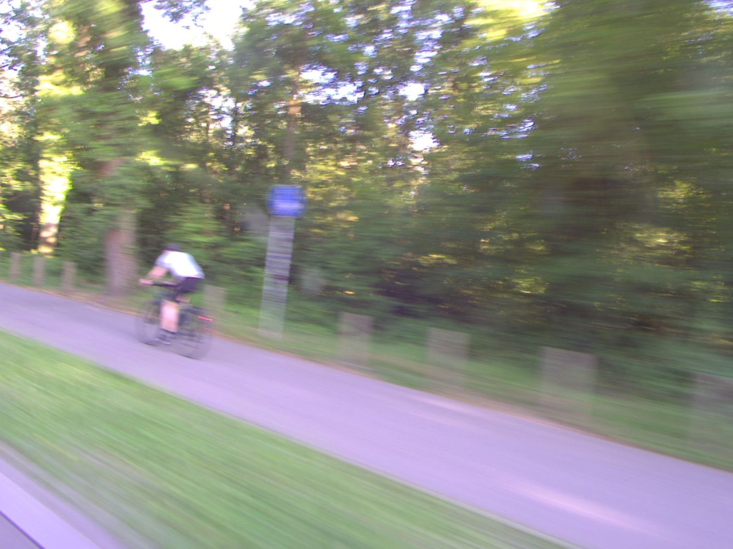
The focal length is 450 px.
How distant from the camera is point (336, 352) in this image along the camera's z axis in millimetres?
8327

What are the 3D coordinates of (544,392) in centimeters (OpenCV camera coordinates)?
(271, 173, 685)

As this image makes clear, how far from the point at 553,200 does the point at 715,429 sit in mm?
5617

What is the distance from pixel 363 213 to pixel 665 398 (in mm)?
7677

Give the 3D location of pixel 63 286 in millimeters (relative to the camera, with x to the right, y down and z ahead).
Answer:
(-9571, 375, 14302)

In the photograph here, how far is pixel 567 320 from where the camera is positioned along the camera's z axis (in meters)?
8.63

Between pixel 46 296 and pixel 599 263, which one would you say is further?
pixel 46 296

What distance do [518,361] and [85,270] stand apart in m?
15.9

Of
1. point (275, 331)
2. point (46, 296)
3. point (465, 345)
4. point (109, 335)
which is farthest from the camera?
point (46, 296)

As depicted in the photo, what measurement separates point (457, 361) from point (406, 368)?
1429 millimetres

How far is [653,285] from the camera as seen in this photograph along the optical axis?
6.37 metres

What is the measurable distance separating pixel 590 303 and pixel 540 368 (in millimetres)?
1579

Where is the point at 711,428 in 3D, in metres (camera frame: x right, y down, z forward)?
(3.86, 1.66, 5.01)

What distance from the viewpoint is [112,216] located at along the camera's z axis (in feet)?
35.4

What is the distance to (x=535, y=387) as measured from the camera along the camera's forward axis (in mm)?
6979

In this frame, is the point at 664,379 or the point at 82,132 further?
the point at 82,132

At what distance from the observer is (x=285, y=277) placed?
75.3 feet

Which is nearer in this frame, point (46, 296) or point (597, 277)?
point (597, 277)

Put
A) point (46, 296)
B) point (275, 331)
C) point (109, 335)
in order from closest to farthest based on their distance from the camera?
point (109, 335) < point (275, 331) < point (46, 296)

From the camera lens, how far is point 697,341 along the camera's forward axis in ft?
22.1

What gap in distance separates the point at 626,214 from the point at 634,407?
175 inches

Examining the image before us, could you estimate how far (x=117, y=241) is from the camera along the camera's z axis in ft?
36.9

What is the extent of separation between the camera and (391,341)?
1046 cm
